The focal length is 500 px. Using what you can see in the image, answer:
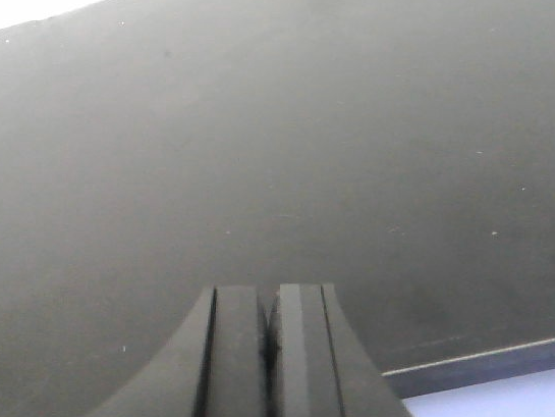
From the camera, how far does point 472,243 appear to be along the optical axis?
280mm

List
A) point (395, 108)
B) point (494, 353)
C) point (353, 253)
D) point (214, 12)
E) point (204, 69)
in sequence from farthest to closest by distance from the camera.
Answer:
point (214, 12)
point (204, 69)
point (395, 108)
point (353, 253)
point (494, 353)

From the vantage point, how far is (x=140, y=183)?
1.286 feet

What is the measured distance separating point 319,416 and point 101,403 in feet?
0.652

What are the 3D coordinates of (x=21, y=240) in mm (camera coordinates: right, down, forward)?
(-190, 23, 373)

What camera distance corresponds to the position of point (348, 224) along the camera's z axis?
0.308m

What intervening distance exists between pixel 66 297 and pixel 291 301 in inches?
10.08

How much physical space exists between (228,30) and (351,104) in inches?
9.67

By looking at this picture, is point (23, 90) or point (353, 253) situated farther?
point (23, 90)

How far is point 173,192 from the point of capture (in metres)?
0.372

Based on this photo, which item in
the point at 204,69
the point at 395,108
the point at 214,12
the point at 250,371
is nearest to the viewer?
the point at 250,371

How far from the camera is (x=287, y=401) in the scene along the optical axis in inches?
3.10

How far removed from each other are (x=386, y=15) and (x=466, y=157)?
0.806 feet

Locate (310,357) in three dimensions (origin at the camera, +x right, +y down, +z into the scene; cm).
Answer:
(0.6, 2.6, 8.9)

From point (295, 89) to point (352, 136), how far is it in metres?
0.095

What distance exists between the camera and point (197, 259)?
0.316 meters

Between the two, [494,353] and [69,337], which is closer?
[494,353]

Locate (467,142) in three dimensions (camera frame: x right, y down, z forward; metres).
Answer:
(0.127, -0.044, 0.338)

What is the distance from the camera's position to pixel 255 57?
508 mm

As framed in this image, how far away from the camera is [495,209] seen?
0.293 meters

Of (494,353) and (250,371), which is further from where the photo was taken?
(494,353)

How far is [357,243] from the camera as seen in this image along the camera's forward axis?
0.972 feet

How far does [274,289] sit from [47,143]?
323 millimetres
